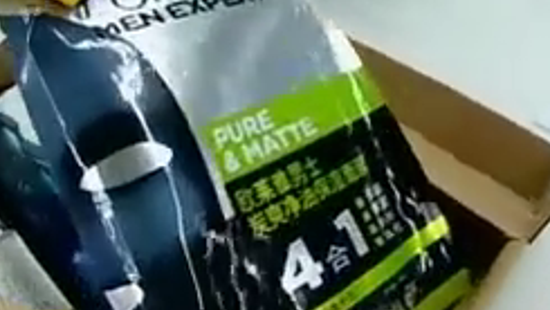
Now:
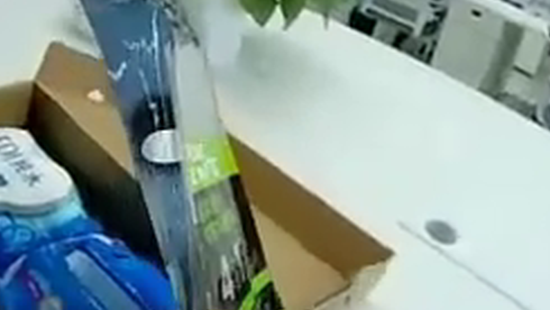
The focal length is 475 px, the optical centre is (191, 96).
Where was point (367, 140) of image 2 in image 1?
[472, 39]
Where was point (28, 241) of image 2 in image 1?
hidden
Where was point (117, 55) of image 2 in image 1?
moved
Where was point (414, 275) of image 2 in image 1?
out of view
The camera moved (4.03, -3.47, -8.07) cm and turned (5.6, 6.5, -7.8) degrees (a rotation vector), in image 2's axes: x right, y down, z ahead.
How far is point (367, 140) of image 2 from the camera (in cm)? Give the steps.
Match in image 1: (472, 39)
Lens distortion: too large to triangulate
Depth: about 60.2 cm
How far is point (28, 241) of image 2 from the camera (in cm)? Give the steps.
Match in image 1: hidden, so can't triangulate
Depth: about 27.9 cm
